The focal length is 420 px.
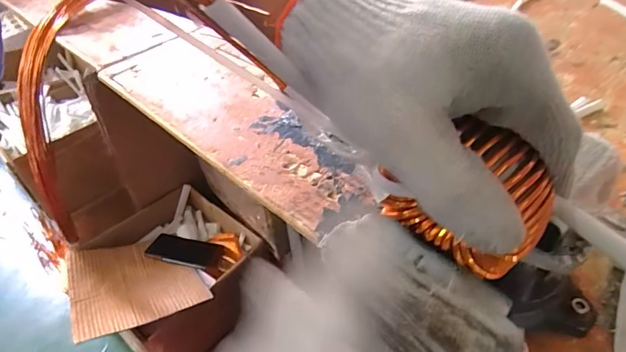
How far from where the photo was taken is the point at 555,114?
172mm

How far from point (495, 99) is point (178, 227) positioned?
3.249 ft

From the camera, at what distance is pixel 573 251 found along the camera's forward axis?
220mm

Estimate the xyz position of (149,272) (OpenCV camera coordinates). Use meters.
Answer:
(-0.351, 0.208, 0.906)

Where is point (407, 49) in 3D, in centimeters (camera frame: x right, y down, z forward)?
(3.8, -5.1, 17.1)

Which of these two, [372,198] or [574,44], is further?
[574,44]

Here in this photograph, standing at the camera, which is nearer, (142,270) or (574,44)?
(574,44)

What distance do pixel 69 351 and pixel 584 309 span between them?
1269 mm

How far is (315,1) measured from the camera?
0.622ft

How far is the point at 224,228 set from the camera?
104.6cm

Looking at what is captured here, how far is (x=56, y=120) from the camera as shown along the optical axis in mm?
1014

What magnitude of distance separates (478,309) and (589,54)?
21.88 inches

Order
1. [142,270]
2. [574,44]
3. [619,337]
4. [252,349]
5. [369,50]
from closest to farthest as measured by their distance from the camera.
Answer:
[252,349] → [369,50] → [619,337] → [574,44] → [142,270]

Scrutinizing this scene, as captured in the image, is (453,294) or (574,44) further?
(574,44)

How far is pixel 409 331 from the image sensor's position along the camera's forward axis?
0.640 feet

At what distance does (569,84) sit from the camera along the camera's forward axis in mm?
538

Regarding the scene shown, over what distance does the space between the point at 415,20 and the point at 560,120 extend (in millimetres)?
73

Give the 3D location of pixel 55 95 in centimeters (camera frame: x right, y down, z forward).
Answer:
(-74.1, -23.2, 121.3)

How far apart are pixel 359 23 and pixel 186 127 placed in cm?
40.0

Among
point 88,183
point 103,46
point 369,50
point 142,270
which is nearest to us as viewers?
point 369,50

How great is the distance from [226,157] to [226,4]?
12.81 inches

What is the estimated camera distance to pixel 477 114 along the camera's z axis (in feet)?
0.603

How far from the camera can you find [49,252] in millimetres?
1356
